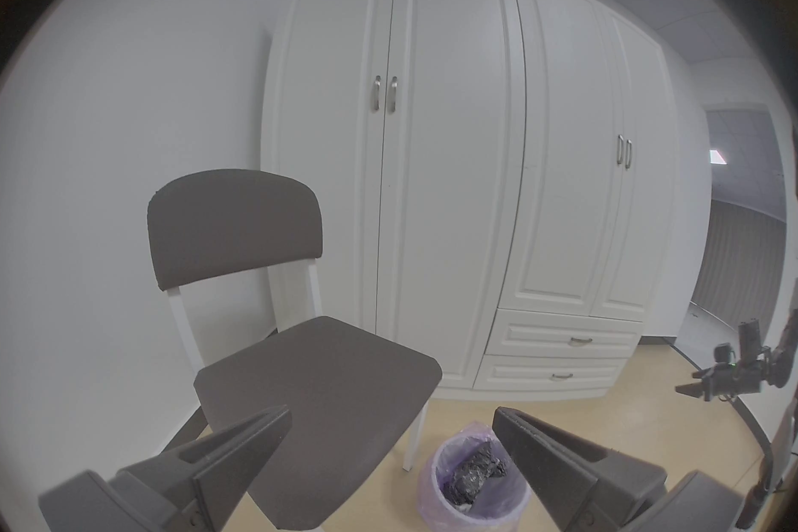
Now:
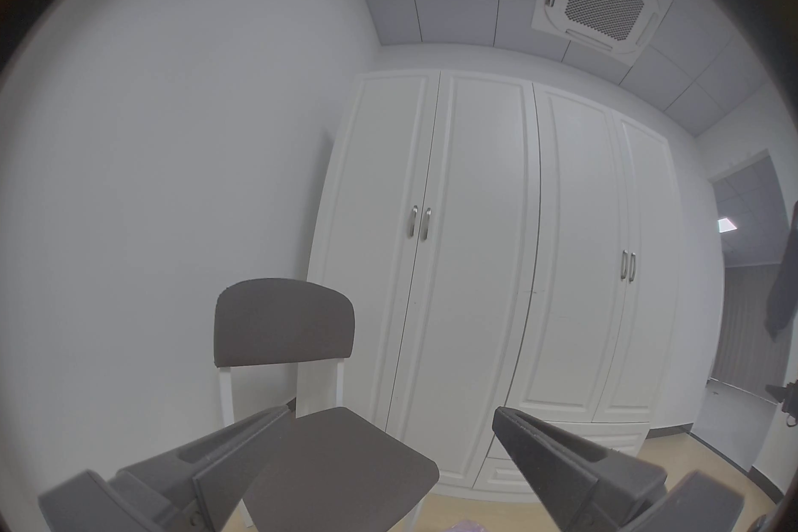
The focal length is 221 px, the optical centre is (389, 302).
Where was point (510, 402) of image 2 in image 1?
[506, 292]
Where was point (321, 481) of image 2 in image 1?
[305, 398]
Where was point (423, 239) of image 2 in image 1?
[391, 112]
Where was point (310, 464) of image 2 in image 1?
[291, 382]
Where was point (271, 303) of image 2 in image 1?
[213, 199]
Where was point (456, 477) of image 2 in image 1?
[455, 378]
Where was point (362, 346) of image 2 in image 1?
[335, 246]
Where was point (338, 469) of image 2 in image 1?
[324, 380]
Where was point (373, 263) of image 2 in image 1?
[334, 147]
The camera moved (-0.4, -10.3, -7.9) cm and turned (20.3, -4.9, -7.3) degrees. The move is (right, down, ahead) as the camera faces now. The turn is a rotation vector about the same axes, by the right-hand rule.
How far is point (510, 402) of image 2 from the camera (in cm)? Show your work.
In image 1: (506, 292)
Lens distortion: too large to triangulate
Estimated depth ≈ 65.5 cm
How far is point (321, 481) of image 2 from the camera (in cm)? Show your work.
In image 1: (305, 398)
Lens distortion: too large to triangulate
Estimated depth ≈ 34.7 cm
